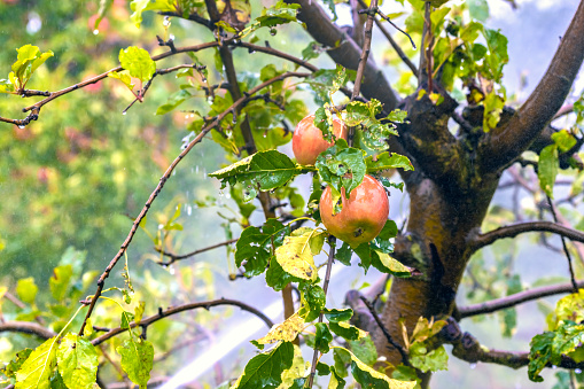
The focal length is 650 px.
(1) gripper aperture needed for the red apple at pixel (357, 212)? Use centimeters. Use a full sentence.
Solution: The width across the red apple at pixel (357, 212) works out to 6.7 centimetres.
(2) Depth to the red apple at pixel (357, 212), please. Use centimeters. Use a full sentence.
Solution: From the viewpoint of this photo, the red apple at pixel (357, 212) is 62.4 centimetres away.
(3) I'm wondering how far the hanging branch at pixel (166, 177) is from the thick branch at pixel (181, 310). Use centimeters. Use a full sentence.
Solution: The vector from the thick branch at pixel (181, 310) to the hanging branch at pixel (166, 177) has a length of 21.2 centimetres.
